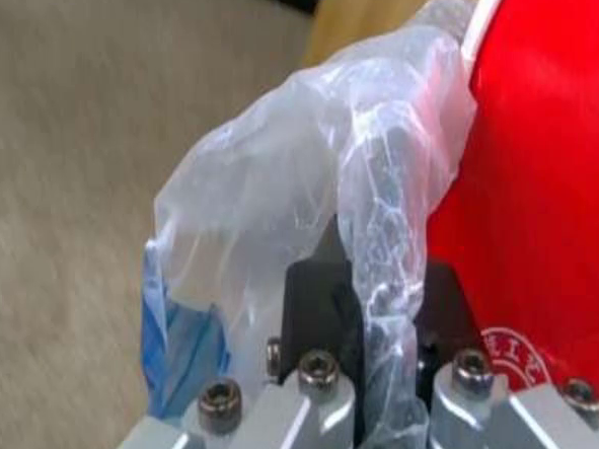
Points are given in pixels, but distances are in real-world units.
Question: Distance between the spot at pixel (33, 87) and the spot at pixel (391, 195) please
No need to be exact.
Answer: Around 714 mm

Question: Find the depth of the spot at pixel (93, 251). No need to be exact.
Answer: Around 588 mm

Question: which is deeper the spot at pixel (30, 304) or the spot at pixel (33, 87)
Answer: The spot at pixel (33, 87)

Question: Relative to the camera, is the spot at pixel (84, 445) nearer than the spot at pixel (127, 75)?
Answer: Yes

